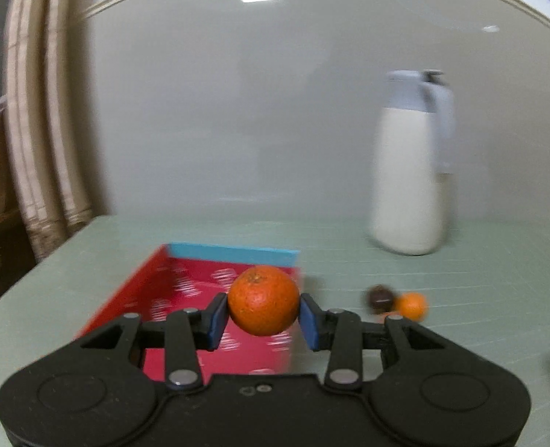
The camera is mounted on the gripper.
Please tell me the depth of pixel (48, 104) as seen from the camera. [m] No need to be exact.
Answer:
The distance from the camera to pixel (48, 104) is 0.41 m.
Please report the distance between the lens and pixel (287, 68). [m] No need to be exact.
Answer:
Pixel (287, 68) has a depth from the camera of 0.43 m.
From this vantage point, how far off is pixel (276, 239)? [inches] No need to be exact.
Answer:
The camera is separated from pixel (276, 239) by 17 in.
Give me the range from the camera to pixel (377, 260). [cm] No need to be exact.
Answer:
The depth of pixel (377, 260) is 37 cm.
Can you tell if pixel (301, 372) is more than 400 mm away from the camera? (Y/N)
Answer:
N
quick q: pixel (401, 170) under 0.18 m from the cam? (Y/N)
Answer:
N
